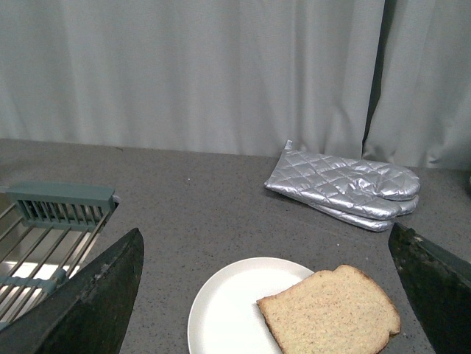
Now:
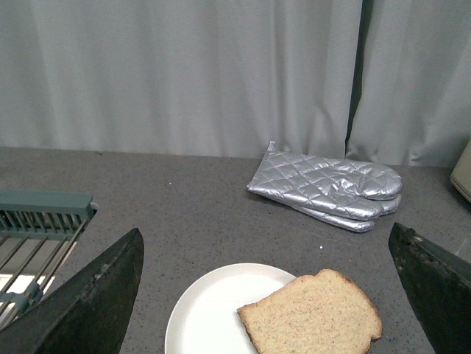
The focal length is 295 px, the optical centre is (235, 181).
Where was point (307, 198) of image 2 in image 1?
[324, 197]
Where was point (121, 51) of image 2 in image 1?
[145, 49]
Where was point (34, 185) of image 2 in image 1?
[59, 177]
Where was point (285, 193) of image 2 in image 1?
[302, 191]
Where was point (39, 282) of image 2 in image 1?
[65, 269]
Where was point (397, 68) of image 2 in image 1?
[417, 69]
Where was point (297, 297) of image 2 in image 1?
[316, 291]
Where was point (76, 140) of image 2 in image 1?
[98, 135]
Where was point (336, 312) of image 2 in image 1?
[354, 306]
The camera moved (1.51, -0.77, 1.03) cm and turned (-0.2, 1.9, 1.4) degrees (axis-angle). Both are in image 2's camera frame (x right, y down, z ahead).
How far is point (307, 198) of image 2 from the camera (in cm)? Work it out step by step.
In image 1: (324, 197)
Lens distortion: small
Corrected for the turn = (324, 197) rotated by (0.2, -1.9, -1.4) degrees = (314, 194)
Parallax in x = 314 - 307 = 7 px, too small to triangulate
Estimated depth ~ 49.1 cm
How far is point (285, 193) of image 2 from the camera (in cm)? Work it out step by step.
In image 1: (302, 191)
Lens distortion: small
Corrected for the turn = (302, 191) rotated by (0.2, -1.9, -1.4) degrees = (292, 188)
Parallax in x = 292 - 285 = 7 px, too small to triangulate
Estimated depth ~ 49.9 cm
